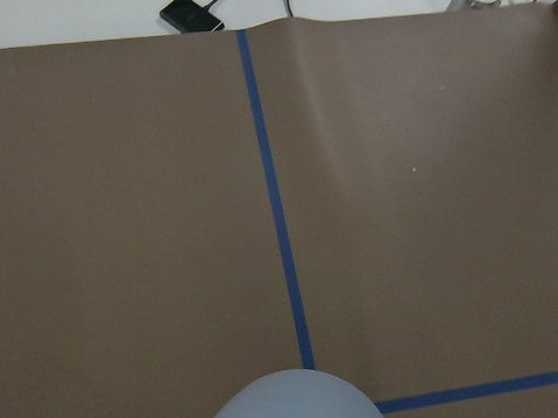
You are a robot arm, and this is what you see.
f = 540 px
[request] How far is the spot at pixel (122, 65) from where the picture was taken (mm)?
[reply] About 536 mm.
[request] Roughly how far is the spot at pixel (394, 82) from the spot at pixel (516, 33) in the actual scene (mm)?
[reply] About 143 mm.
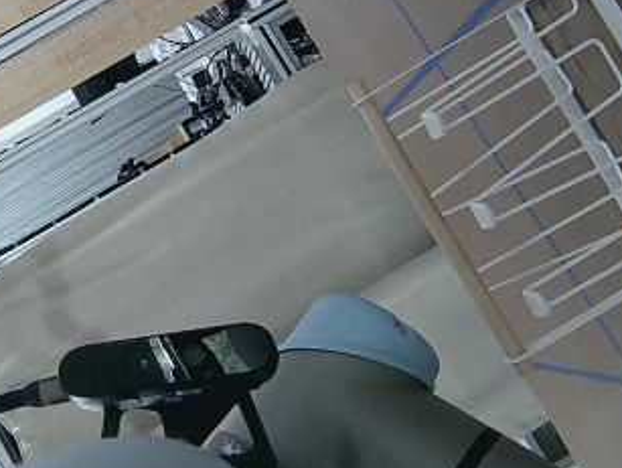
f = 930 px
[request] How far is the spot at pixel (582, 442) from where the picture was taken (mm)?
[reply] About 1334 mm.
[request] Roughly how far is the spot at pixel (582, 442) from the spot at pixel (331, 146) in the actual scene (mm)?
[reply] About 903 mm.
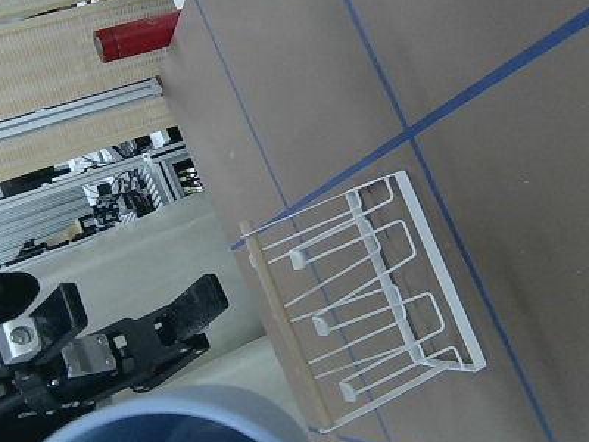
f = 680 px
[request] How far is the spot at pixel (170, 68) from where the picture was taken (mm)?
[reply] About 1362 mm.
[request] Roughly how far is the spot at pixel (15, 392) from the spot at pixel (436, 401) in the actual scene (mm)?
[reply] About 619 mm.
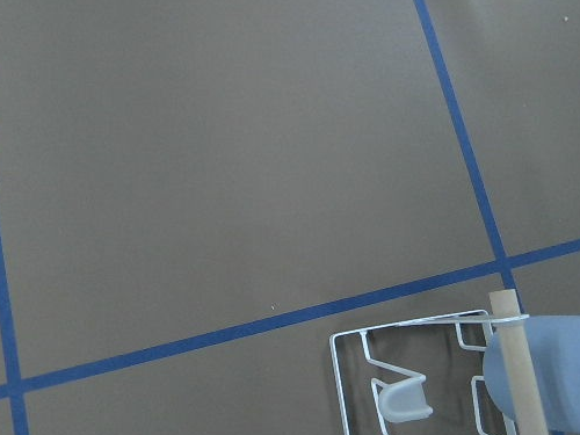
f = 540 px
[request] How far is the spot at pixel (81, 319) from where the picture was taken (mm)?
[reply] About 433 mm.
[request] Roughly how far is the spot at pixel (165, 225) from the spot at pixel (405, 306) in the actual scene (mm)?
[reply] About 213 mm.
